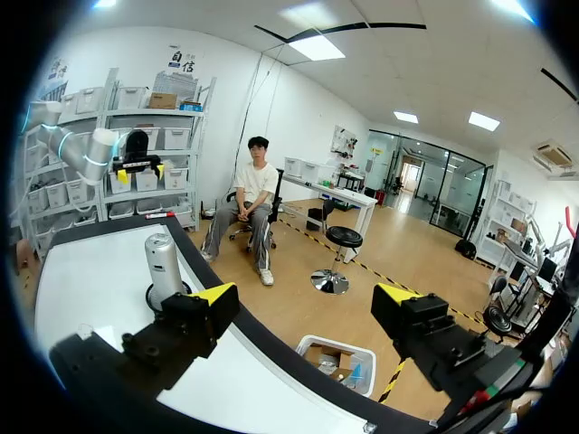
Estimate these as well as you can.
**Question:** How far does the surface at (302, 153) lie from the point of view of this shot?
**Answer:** 3.74 metres.

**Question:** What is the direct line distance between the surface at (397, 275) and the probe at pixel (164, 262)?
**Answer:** 2.37 metres.

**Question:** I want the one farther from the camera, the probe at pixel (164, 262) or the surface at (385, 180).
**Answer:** The surface at (385, 180).

